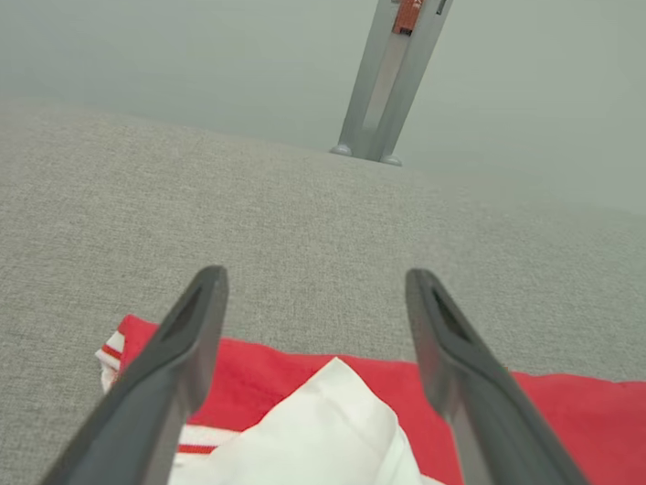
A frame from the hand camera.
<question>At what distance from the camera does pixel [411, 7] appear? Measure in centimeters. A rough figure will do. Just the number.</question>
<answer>64</answer>
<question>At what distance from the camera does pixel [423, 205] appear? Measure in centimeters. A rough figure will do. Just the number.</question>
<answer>40</answer>
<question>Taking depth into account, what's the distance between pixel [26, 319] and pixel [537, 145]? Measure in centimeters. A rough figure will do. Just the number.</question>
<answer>80</answer>
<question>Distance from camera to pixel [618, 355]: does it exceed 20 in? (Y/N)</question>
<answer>N</answer>
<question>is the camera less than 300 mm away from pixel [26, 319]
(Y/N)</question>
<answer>Y</answer>
